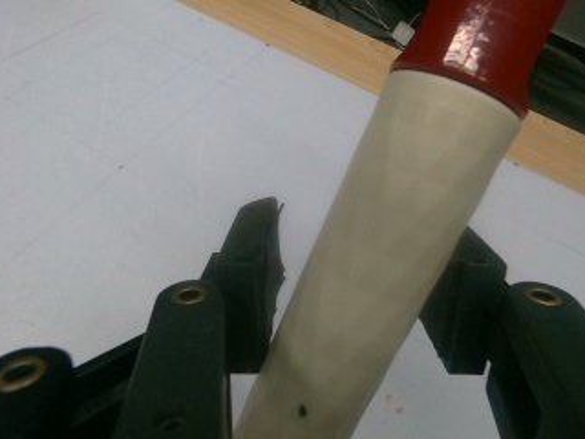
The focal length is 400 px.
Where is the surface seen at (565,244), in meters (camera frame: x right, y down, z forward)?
(0.164, 0.015, 0.230)

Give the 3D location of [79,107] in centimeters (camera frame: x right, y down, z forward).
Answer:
(-13.1, -7.0, 25.0)

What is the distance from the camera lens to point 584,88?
4.895 ft

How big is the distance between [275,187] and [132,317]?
0.101 metres

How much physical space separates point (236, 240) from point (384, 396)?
0.420 ft

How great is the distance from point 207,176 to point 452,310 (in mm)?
178

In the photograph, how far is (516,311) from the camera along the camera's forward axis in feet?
0.213

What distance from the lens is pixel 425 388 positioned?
0.178 metres

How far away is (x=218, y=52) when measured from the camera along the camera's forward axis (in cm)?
29.5

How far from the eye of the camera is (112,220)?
8.22 inches

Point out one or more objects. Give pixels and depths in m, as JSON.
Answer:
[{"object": "brush", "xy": [417, 183], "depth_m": 0.065}]

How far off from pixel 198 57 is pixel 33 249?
0.171 meters

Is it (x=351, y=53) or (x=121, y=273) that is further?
(x=351, y=53)

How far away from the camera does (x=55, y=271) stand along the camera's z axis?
0.190 m

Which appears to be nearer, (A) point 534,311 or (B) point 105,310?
(A) point 534,311

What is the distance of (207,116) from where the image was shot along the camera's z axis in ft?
0.846

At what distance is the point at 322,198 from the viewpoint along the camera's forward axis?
23.1cm

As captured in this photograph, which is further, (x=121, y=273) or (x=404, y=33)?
(x=404, y=33)
